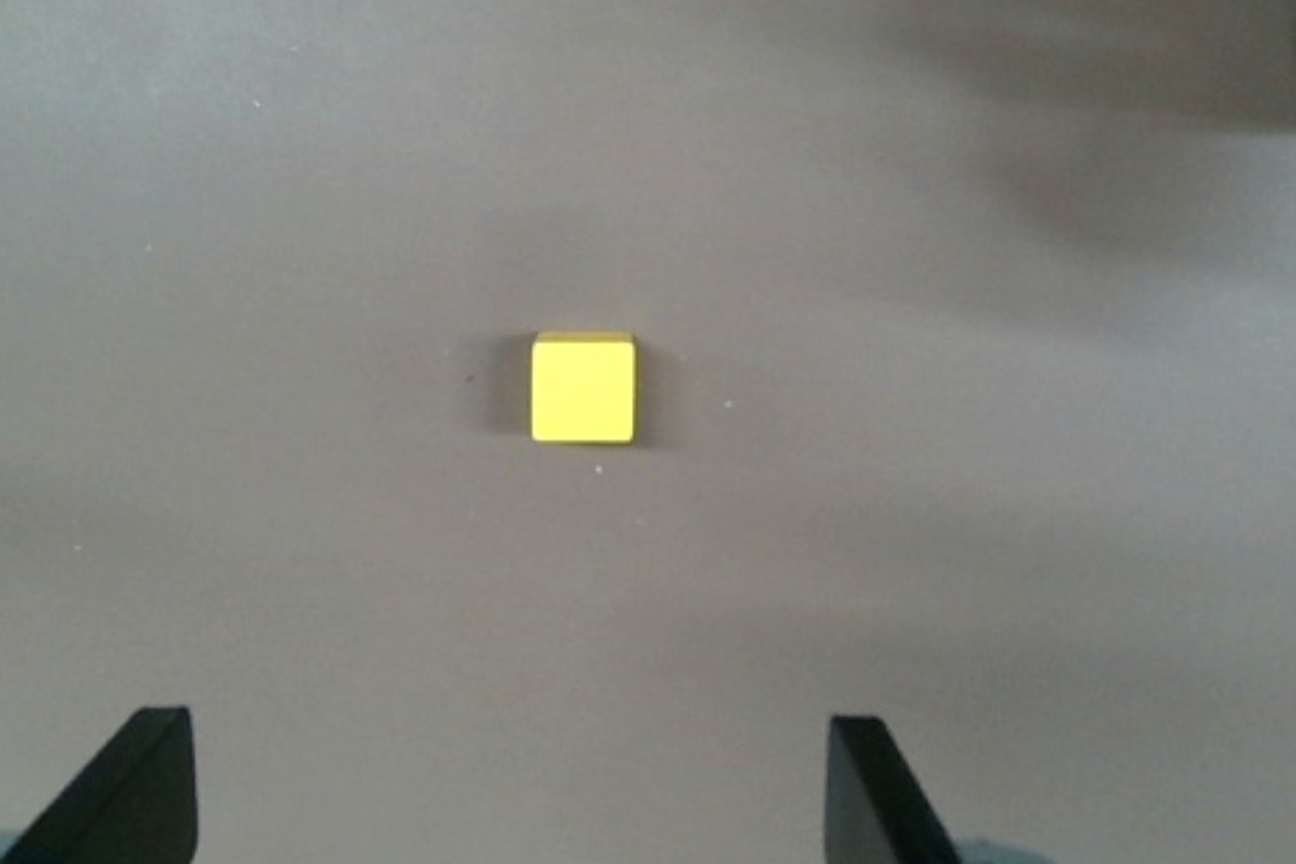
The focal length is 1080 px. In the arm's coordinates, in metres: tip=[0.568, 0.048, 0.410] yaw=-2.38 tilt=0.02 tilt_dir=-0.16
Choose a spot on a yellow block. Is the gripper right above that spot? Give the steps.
Yellow block: pixel (581, 372)
Spot straight below the gripper: (574, 398)
Offset right in the image ~ 0.003 m
Offset up in the image ~ 0.014 m
Image right, in the arm's axes = (cos(yaw), sin(yaw)) = (cos(-2.38), sin(-2.38)) = (-0.724, -0.690)
Image up, in the arm's axes = (-sin(yaw), cos(yaw)) = (0.690, -0.724)
Move = offset right * image right + offset up * image up = 0.003 * (-0.724, -0.690) + 0.014 * (0.690, -0.724) = (0.007, -0.012) m
New position = tip + move = (0.568, 0.048) + (0.007, -0.012) = (0.575, 0.036) m
Distance to move = sqrt(0.007**2 + (-0.012)**2) = 0.014 m
Lined up (within 0.02 m)? 0.014 < 0.02, so yes
